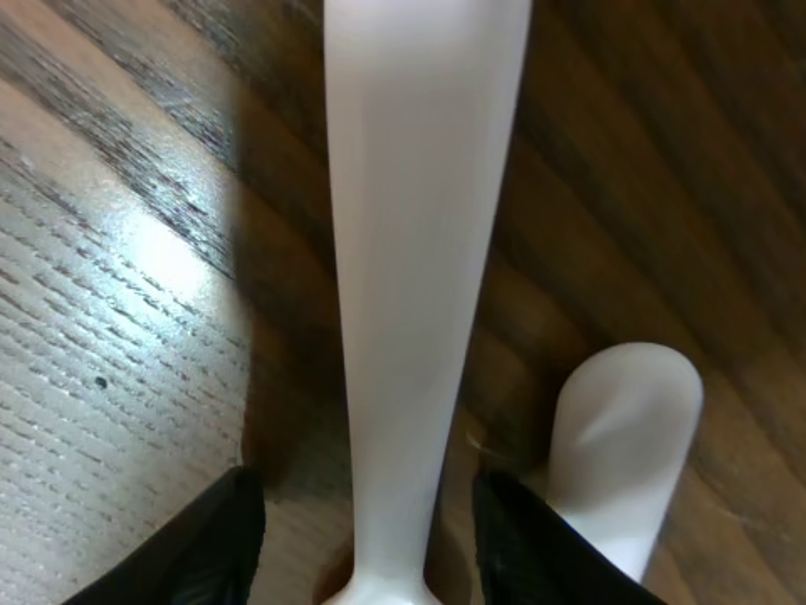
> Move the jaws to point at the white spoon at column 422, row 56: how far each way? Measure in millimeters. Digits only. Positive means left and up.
(-8, +70)
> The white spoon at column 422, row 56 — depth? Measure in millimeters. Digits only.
61
